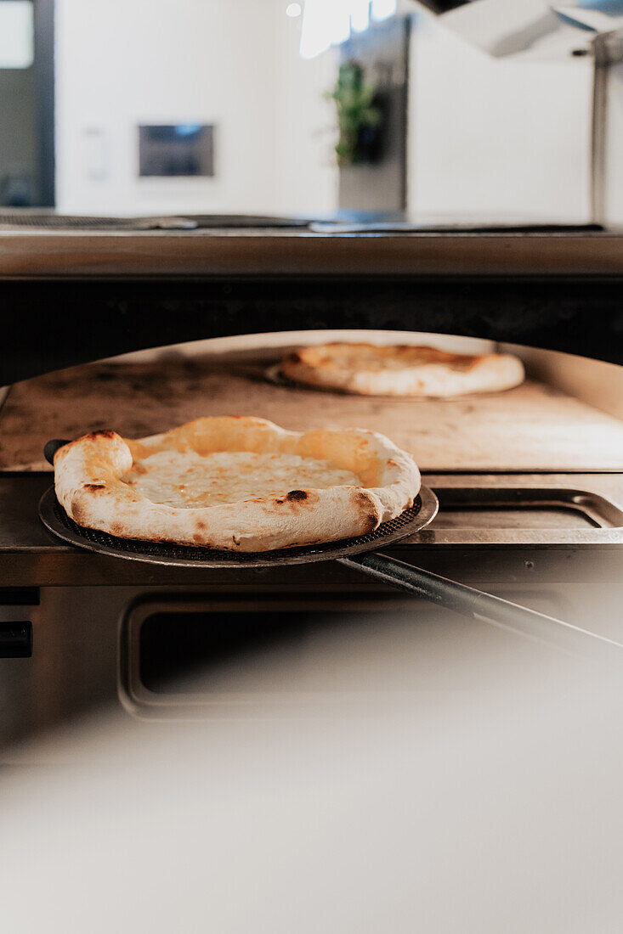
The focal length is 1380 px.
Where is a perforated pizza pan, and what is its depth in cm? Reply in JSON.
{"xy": [227, 557], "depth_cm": 112.9}
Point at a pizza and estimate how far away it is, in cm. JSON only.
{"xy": [237, 484], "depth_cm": 129.6}
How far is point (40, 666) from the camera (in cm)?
129.1
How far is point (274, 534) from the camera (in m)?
1.145
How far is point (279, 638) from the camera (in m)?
1.351
